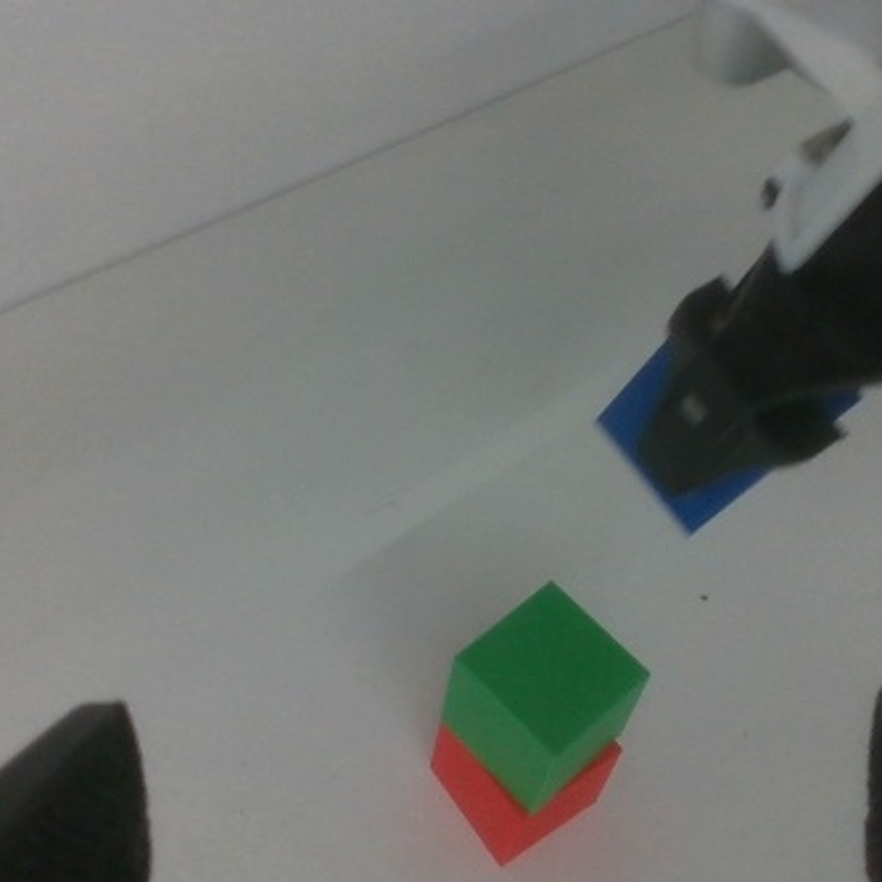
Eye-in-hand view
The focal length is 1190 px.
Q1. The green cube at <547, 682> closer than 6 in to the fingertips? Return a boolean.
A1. False

